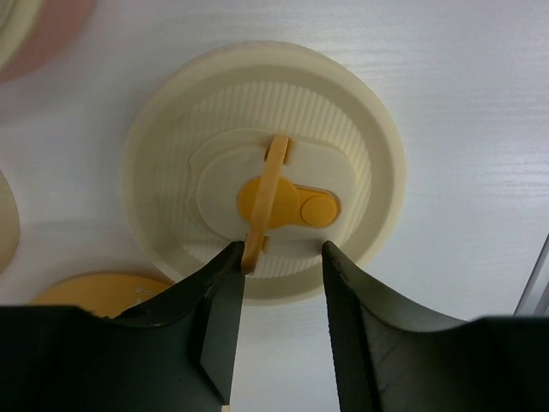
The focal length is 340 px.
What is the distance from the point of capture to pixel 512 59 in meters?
0.134

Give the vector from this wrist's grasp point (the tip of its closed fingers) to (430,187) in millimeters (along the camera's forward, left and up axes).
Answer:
(11, -72, 28)

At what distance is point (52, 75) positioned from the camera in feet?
0.402

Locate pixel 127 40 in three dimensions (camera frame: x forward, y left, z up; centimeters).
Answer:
(11.9, 5.4, 6.0)

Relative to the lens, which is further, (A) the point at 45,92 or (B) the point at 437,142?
(B) the point at 437,142

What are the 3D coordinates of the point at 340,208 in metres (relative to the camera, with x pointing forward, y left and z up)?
(0.136, -0.025, -0.001)

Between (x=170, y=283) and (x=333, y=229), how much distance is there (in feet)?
0.294

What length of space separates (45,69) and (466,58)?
16.1 centimetres

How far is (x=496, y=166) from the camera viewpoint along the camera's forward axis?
0.517 ft

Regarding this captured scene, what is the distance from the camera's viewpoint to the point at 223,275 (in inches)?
4.00

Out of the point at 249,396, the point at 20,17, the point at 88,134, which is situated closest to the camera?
the point at 20,17

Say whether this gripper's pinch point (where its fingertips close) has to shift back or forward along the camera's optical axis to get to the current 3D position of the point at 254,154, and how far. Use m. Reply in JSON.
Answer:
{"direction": "back", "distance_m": 0.026}

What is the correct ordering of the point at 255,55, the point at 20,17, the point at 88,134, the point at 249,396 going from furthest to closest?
the point at 249,396
the point at 88,134
the point at 255,55
the point at 20,17

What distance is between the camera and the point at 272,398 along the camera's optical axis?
232 mm

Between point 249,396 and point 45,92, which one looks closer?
point 45,92

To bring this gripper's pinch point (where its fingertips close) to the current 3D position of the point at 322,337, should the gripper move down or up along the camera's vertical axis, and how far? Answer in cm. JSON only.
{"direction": "down", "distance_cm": 6.1}

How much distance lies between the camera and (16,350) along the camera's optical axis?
1.27 inches

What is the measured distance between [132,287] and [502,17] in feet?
0.631

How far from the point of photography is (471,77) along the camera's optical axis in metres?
0.136

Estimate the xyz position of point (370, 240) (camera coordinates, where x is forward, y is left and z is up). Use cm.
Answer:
(14.4, -3.9, -1.5)

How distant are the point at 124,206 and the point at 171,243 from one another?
0.080ft

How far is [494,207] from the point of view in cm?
16.9

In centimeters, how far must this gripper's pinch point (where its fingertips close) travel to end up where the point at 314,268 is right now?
1.9

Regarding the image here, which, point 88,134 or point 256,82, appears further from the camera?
point 88,134

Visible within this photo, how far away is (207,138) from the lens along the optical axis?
123 millimetres

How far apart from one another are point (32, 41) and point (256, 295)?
13.1 centimetres

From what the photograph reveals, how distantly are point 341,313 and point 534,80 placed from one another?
5.15 inches
